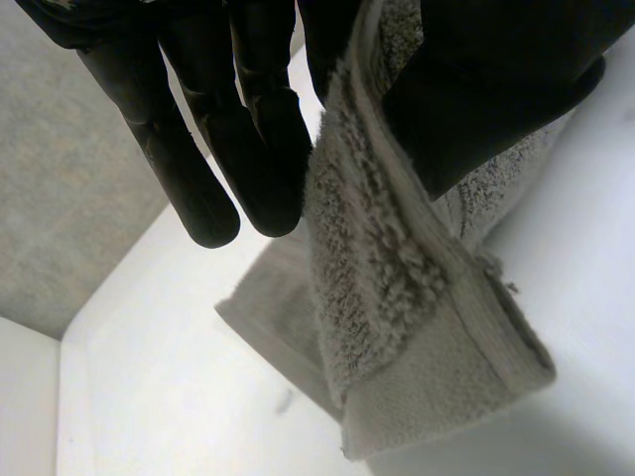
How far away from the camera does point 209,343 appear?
0.388m

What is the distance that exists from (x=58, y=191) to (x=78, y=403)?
0.356 m

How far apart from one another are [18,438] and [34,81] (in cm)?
50.9

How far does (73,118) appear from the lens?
2.091ft

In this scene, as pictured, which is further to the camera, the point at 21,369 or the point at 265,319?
the point at 21,369

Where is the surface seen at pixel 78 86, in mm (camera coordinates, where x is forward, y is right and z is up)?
(628, -390, 252)

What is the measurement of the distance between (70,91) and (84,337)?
1.313 ft

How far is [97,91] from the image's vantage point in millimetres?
641

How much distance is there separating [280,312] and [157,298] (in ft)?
0.865

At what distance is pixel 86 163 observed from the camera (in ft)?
2.183

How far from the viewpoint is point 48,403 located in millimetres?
537

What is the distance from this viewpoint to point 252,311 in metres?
0.369

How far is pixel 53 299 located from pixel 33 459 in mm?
333

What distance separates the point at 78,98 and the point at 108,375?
0.447 meters

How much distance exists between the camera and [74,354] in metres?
0.615

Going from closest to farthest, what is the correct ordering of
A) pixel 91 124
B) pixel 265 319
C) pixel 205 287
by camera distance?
pixel 265 319
pixel 205 287
pixel 91 124

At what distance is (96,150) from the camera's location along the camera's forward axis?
0.667 metres

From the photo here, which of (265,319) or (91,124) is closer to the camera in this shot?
(265,319)

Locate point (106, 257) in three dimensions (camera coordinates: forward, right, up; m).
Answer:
(0.724, -0.396, -0.030)

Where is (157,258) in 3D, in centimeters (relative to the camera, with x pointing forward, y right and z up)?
(62.4, -25.9, -2.7)

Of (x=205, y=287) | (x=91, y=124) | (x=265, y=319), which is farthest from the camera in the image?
(x=91, y=124)

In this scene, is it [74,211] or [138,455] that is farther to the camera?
[74,211]

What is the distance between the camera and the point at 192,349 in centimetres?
40.2
